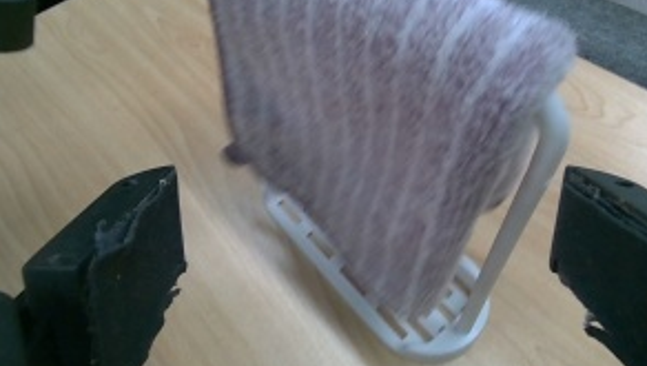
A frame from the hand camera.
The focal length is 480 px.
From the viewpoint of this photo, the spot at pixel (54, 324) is 2.5 in away.
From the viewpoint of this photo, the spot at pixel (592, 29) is 50.9 in away.
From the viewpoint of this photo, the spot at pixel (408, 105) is 5.6 in away.
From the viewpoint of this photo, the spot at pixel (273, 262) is 11.8 in away.
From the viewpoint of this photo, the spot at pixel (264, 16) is 6.8 in away.
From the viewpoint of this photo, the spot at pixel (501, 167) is 5.1 in away.
